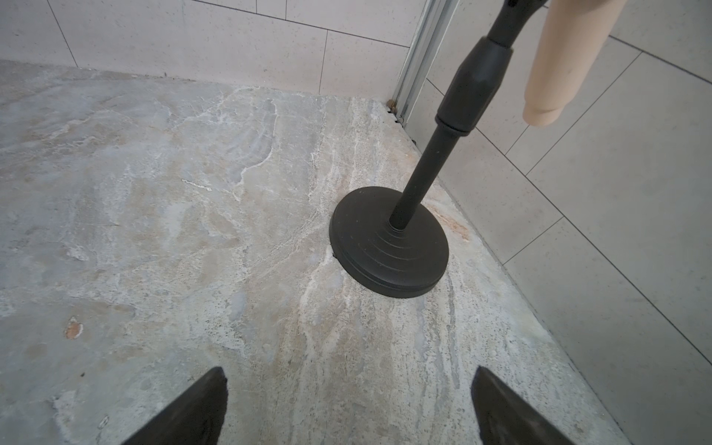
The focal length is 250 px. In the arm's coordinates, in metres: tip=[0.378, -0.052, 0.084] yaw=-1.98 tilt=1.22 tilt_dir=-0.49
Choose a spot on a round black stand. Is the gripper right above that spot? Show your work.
Round black stand: at (388, 243)
Where the gripper would land: (317, 416)
Error right in the picture ≈ 0.052 m
Error up in the picture ≈ 0.123 m
Picture right, in the arm's axes = (cos(yaw), sin(yaw)) = (cos(-1.98), sin(-1.98)) = (-0.398, -0.917)
Picture up, in the arm's axes = (-sin(yaw), cos(yaw)) = (0.917, -0.398)
Move = error right * picture right + error up * picture up = 0.052 * (-0.398, -0.917) + 0.123 * (0.917, -0.398) = (0.092, -0.097) m
Goal = tip + move = (0.378, -0.052) + (0.092, -0.097) = (0.470, -0.149) m
Distance to move = sqrt(0.092^2 + (-0.097)^2) = 0.134 m
Lined up (within 0.02 m)? 0.134 >= 0.02, so no
